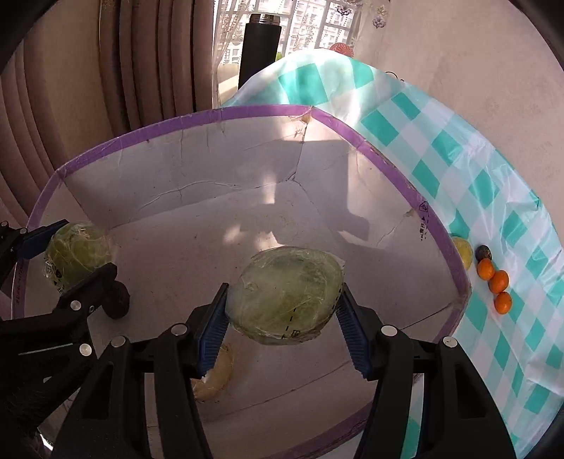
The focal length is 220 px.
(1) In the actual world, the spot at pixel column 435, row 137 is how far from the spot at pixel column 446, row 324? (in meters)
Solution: 0.38 meters
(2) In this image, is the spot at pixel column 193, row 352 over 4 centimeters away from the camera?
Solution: Yes.
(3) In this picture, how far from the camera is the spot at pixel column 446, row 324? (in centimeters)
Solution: 10 centimeters from the camera.
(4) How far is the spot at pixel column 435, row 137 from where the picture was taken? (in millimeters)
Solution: It's about 318 millimeters away.
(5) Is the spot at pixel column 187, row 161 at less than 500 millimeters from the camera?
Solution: Yes.
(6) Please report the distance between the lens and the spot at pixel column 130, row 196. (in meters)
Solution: Maybe 0.21 meters.
